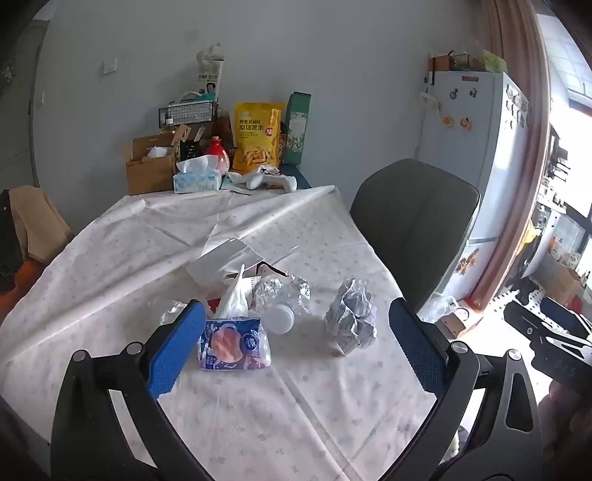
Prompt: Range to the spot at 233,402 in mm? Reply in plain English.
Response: From the lens, the spot at 233,402 is about 170 mm away.

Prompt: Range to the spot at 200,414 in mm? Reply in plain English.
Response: From the lens, the spot at 200,414 is about 151 mm away.

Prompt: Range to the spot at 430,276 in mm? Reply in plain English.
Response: From the lens, the spot at 430,276 is about 517 mm away.

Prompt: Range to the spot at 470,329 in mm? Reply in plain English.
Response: From the lens, the spot at 470,329 is about 1010 mm away.

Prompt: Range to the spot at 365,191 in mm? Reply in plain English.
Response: From the lens, the spot at 365,191 is about 803 mm away.

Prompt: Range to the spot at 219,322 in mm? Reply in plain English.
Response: From the lens, the spot at 219,322 is about 212 mm away.

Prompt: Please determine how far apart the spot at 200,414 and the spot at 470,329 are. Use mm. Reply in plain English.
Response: The segment joining the spot at 200,414 and the spot at 470,329 has a length of 1504 mm.

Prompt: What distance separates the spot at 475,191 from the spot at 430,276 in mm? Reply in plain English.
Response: Going straight from the spot at 475,191 to the spot at 430,276 covers 279 mm.

